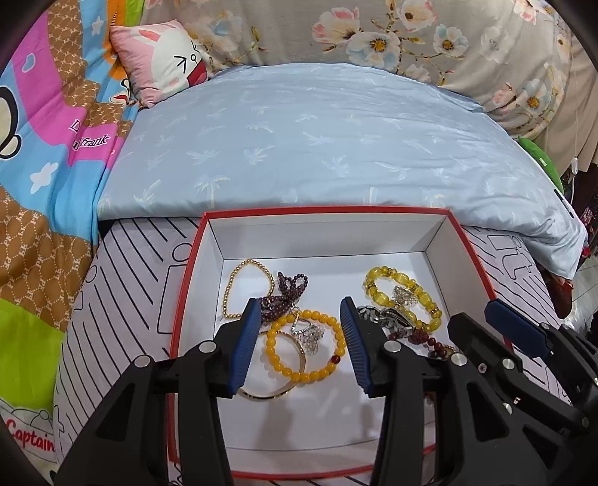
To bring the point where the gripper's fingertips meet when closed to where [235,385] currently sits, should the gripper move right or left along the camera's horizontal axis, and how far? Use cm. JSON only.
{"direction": "left", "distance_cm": 2.1}

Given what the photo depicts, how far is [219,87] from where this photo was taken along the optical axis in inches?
21.51

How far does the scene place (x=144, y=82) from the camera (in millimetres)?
440

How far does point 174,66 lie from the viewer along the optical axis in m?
0.485

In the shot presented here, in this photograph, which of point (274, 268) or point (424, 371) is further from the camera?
point (274, 268)

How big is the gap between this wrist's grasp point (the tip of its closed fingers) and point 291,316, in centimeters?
5.7

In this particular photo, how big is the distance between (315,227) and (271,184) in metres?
0.083

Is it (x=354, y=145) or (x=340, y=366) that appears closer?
(x=340, y=366)

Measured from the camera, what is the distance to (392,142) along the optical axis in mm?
329

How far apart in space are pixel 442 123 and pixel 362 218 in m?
0.505

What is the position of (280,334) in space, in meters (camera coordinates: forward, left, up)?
(0.176, 0.015, -0.074)

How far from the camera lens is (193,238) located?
0.780 feet

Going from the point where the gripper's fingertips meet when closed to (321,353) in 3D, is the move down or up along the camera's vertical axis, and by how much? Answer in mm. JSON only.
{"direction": "down", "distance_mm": 52}

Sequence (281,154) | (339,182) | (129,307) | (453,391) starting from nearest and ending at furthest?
1. (453,391)
2. (129,307)
3. (339,182)
4. (281,154)

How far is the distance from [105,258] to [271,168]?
24.4 cm

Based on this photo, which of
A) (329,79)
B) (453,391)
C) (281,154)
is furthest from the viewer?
(329,79)

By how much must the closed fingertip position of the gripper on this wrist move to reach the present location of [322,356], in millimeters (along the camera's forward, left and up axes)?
(35, -19, -55)

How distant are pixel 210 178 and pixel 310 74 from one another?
0.646 m

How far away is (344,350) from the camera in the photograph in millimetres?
164

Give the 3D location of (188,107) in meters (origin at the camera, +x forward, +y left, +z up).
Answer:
(0.434, 0.265, 0.325)

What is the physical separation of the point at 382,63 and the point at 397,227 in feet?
2.961

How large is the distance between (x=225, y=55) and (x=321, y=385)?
104.4 centimetres

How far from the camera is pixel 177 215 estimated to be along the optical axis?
0.797 ft

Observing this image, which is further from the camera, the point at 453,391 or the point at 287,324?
the point at 287,324

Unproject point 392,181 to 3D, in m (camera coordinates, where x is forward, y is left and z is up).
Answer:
(0.258, -0.114, 0.075)

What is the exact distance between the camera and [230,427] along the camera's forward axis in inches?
4.93

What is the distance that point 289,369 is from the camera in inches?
6.03
